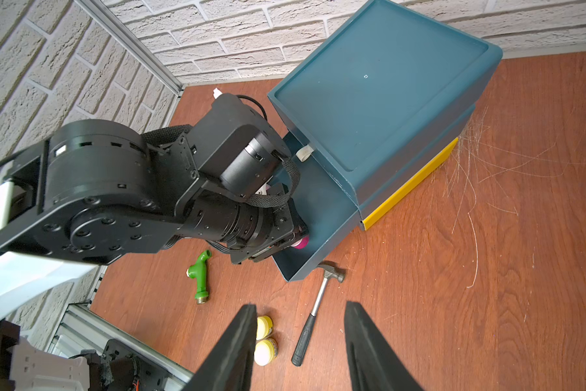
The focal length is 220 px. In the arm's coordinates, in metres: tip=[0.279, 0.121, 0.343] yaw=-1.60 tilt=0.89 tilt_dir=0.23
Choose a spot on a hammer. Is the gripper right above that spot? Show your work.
Hammer: pixel (330, 273)
Where the gripper would land: (359, 296)
Error right in the picture ≈ -0.047 m
Error up in the picture ≈ 0.035 m
Picture right, in the arm's axes = (cos(yaw), sin(yaw)) = (cos(-1.60), sin(-1.60)) = (-0.029, -1.000)
Picture up, in the arm's axes = (-sin(yaw), cos(yaw)) = (1.000, -0.029)
Move = error right · picture right + error up · picture up = -0.047 · (-0.029, -1.000) + 0.035 · (1.000, -0.029) = (0.036, 0.046) m
New position = tip + move = (0.279, 0.121) + (0.036, 0.046) = (0.315, 0.167) m
Distance to move = √(0.036² + 0.046²) = 0.058 m
Lined up (within 0.02 m)? 0.058 ≥ 0.02, so no
